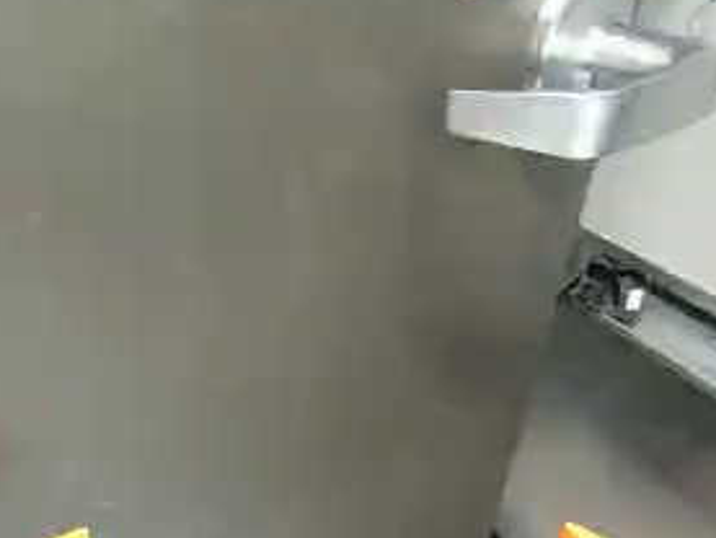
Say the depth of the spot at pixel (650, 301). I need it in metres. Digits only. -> 0.815
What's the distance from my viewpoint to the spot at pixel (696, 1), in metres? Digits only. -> 0.744
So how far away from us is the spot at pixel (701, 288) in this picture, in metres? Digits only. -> 0.744
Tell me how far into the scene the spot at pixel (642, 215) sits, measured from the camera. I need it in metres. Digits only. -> 0.815
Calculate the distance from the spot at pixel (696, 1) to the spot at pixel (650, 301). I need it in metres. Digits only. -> 0.326
